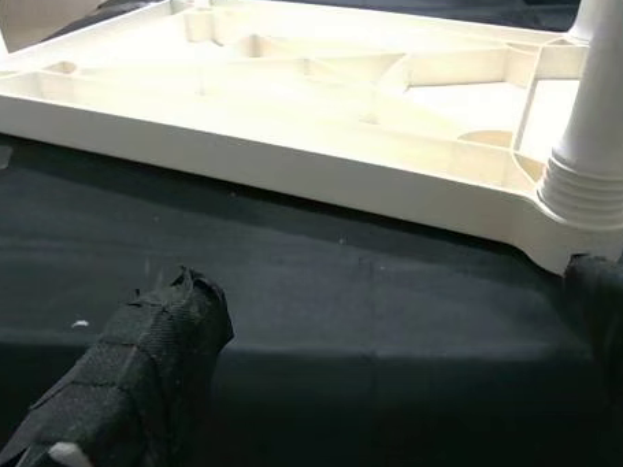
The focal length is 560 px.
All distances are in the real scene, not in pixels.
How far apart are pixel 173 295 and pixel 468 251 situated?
0.648 feet

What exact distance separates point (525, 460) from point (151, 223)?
20.3cm

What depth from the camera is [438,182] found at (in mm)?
264

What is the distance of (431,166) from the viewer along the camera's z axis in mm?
289

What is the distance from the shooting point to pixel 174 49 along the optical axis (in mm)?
543

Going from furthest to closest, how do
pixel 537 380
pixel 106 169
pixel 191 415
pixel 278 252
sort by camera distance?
pixel 106 169 > pixel 278 252 > pixel 537 380 > pixel 191 415

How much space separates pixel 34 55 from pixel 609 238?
0.41 metres

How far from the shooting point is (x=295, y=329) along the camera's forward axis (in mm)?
223

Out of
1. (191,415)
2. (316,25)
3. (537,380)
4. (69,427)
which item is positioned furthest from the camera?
(316,25)

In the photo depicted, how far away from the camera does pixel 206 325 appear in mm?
92

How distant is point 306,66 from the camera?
0.44 metres

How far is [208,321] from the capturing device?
0.09 m

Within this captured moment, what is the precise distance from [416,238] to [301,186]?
0.07 meters

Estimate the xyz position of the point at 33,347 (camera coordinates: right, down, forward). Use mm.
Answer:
(-105, 43, 224)

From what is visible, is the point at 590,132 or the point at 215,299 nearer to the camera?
the point at 215,299

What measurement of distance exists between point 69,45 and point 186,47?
12.4 cm

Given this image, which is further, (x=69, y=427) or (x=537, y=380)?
(x=537, y=380)

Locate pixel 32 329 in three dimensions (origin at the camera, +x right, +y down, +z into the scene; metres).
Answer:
(-0.108, 0.037, 0.228)

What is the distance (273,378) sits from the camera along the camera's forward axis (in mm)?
216

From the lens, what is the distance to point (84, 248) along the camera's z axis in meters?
0.27

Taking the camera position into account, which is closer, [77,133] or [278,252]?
[278,252]

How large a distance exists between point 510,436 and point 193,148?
0.22 m

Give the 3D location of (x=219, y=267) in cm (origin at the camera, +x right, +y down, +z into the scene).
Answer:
(-4.1, 1.5, 25.7)
